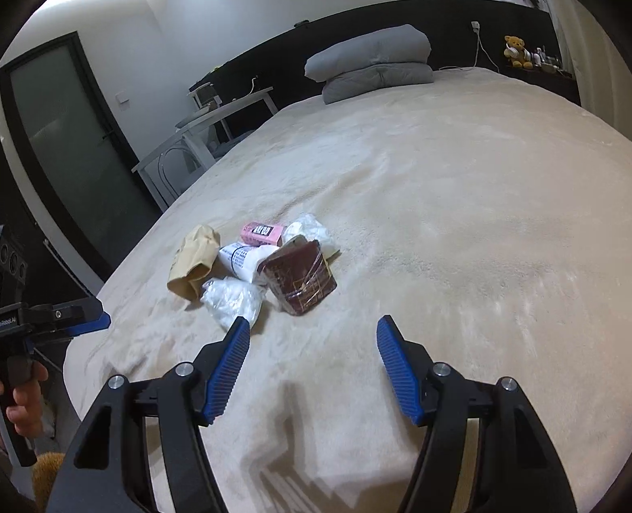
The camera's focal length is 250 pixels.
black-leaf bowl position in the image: Black-leaf bowl not found.
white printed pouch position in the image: (241, 259)
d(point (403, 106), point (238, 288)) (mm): 679
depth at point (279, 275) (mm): 204
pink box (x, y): (262, 233)
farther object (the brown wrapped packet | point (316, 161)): point (316, 161)
